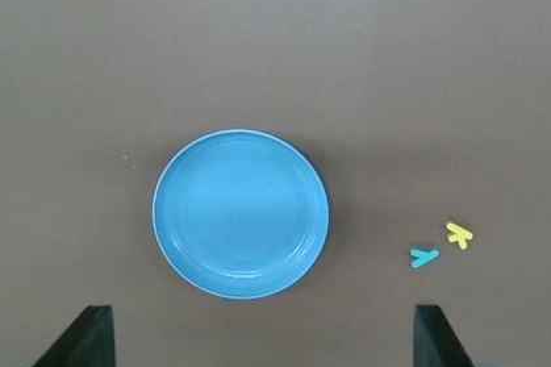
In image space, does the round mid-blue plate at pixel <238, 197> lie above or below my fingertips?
The round mid-blue plate at pixel <238, 197> appears above the fingertips in the camera image.
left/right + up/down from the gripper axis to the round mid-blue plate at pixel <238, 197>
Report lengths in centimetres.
In gripper coordinates, pointing the fingers straight at the round mid-blue plate at pixel <238, 197> calls for a shift of 5.8 cm to the left and 5.9 cm down.
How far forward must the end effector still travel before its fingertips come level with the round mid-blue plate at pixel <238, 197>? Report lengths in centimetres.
Along the tool axis, the round mid-blue plate at pixel <238, 197> sits beyond the tool tip by 41.7 cm.
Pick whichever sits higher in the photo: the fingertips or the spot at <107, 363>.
In the photo, the fingertips appear higher than the spot at <107, 363>.
